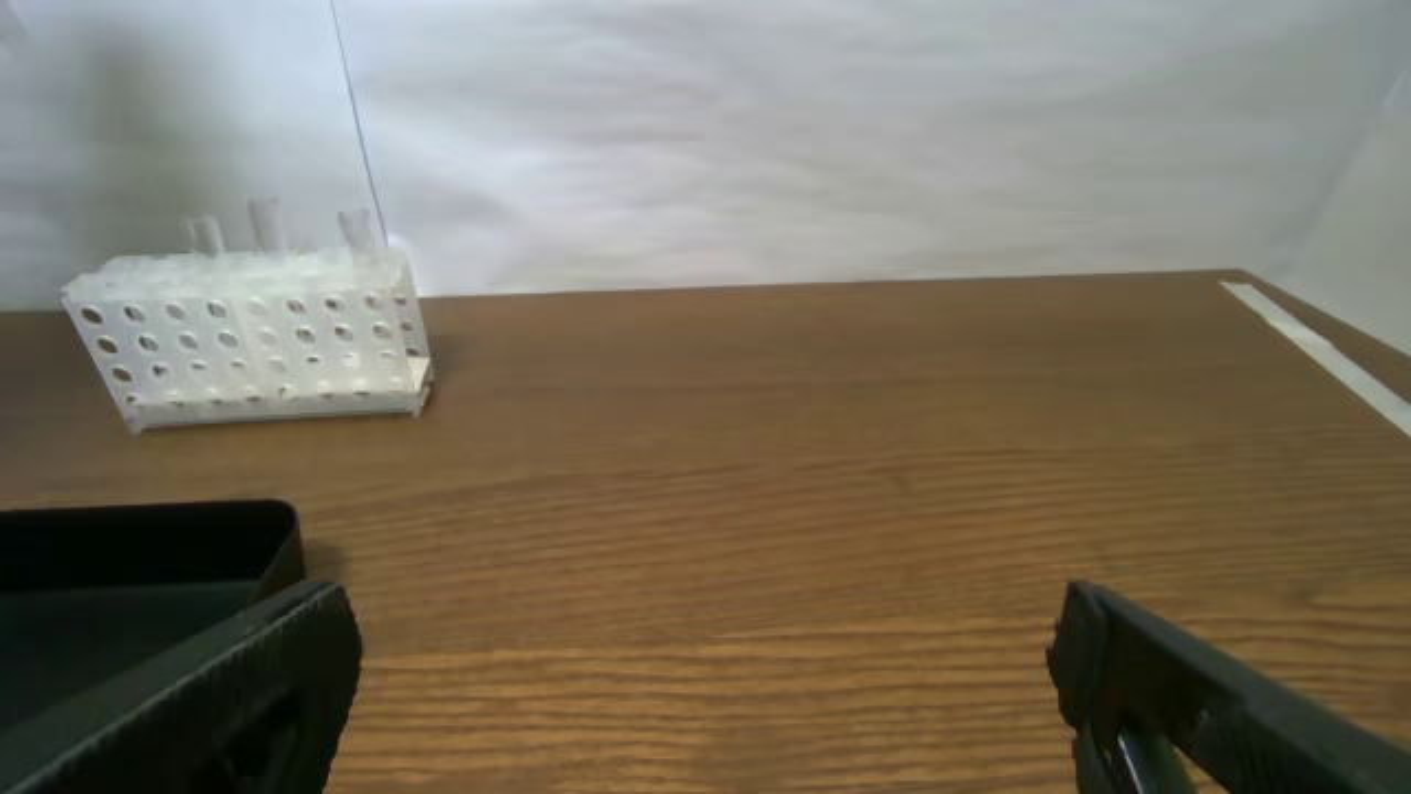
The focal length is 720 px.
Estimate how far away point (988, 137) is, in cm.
58.0
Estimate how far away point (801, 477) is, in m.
0.405
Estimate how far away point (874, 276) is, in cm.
64.0
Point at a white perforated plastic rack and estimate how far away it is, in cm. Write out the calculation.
Pixel: (272, 334)
Endpoints: (75, 325), (418, 303)
Span in pixels = √((418 − 75)² + (325 − 303)²) = 344 px
Actual span ≈ 18.9 cm
Depth = focal length × actual span / span in pixels = 720 × 18.9 / 344 = 39.6 cm
